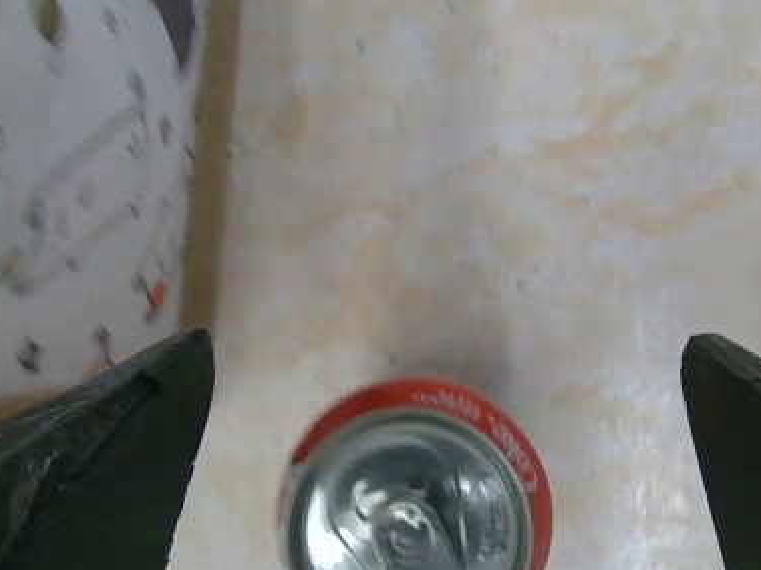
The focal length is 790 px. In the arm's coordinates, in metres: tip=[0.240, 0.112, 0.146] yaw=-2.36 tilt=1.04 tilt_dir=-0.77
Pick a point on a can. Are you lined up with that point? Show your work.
Can: at (415, 518)
Spot straight below the gripper: (466, 366)
Offset right in the image ≈ -0.008 m
Offset up in the image ≈ -0.034 m
Image right, in the arm's axes = (cos(yaw), sin(yaw)) = (cos(-2.36), sin(-2.36)) = (-0.710, -0.704)
Image up, in the arm's axes = (-sin(yaw), cos(yaw)) = (0.704, -0.710)
Move = offset right × image right + offset up × image up = -0.008 × (-0.710, -0.704) + (-0.034) × (0.704, -0.710) = (-0.018, 0.030) m
New position = tip + move = (0.240, 0.112) + (-0.018, 0.030) = (0.222, 0.142) m
Length of the move = √((-0.018)² + 0.030²) = 0.035 m
Lined up (within 0.02 m)? 0.035 ≥ 0.02, so no
